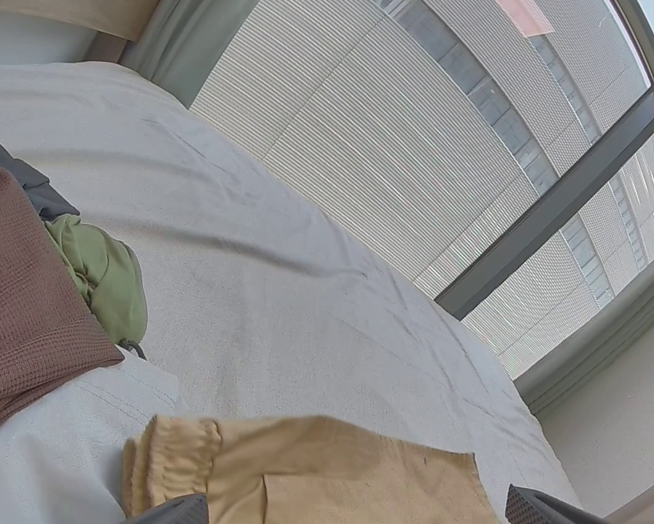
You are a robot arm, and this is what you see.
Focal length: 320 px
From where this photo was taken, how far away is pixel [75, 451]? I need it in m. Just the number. 0.110
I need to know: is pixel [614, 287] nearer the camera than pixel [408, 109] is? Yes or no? No
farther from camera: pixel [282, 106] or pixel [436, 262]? pixel [436, 262]
